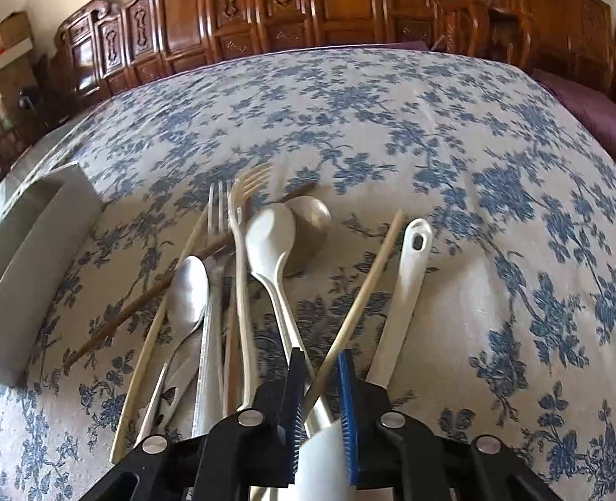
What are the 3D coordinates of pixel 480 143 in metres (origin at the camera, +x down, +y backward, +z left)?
(-0.102, -0.241, -0.155)

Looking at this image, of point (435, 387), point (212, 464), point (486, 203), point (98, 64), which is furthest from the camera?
point (98, 64)

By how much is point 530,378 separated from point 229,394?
14.2 centimetres

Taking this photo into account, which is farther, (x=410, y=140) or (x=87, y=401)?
(x=410, y=140)

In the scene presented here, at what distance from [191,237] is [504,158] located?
0.26m

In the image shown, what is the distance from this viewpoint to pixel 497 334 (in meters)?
0.13

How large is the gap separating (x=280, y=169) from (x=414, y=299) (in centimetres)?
15.1

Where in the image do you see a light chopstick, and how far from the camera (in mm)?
(363, 296), 152 mm

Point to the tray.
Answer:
(21, 265)

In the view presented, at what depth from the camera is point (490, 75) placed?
0.38m

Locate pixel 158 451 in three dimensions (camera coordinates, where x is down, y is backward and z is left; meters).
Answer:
(0.049, -0.059, 0.038)

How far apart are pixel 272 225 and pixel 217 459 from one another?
0.400ft

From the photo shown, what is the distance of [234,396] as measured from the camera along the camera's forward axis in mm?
125

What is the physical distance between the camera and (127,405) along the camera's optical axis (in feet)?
0.42

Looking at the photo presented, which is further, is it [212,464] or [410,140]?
[410,140]

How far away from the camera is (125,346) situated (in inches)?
6.10

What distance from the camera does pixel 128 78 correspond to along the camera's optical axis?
121.4 cm

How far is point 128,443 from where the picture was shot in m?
0.12

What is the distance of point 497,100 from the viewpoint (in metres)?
0.31
